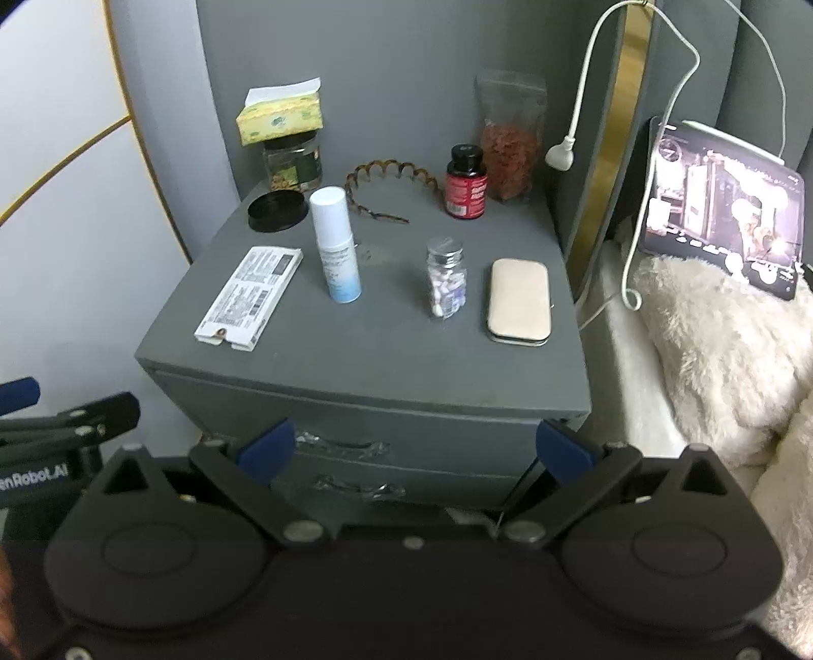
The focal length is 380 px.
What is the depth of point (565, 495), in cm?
6.6
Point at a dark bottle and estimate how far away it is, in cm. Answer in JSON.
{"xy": [467, 179], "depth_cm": 44.4}
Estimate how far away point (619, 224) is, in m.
0.454
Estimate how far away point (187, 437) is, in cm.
63.7
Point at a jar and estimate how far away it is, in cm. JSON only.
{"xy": [444, 253], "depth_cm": 32.5}
